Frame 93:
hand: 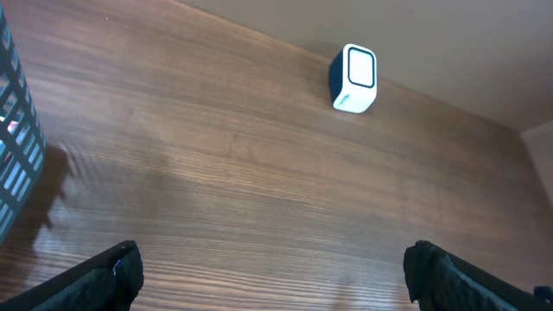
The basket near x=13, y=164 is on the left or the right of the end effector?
To bring the tool in line with the basket near x=13, y=164, nudge it left.
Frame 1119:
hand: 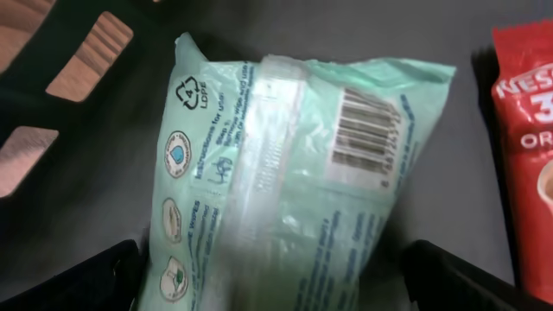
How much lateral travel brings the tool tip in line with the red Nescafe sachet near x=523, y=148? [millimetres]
In the left-right direction, the red Nescafe sachet near x=523, y=148 is displaced from the claw by 79 mm right.
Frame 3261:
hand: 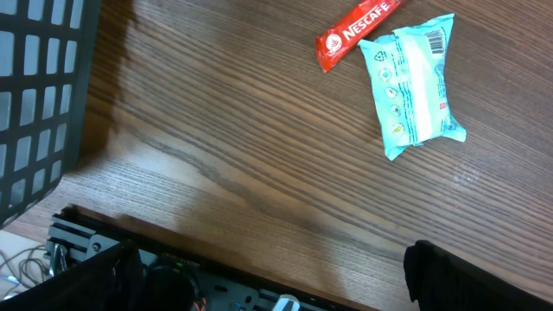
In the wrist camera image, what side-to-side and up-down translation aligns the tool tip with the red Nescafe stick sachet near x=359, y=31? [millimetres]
Before approaching the red Nescafe stick sachet near x=359, y=31, the arm must first move 78 mm right and 61 mm up.
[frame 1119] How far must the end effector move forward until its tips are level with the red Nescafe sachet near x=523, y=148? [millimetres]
The gripper's remaining advance to be level with the red Nescafe sachet near x=523, y=148 is 10 mm.
